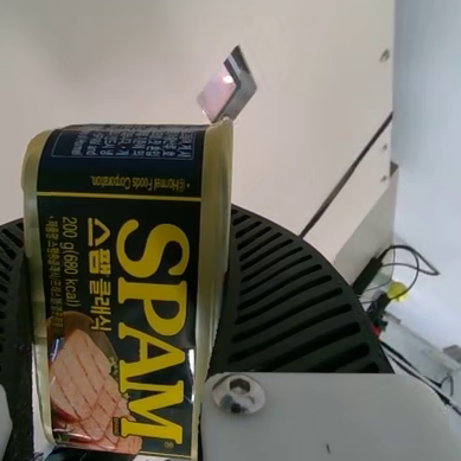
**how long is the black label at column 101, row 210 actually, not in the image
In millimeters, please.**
around 84mm

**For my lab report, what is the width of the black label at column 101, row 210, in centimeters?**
around 3.6cm

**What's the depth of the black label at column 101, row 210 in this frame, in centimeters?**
around 10.4cm

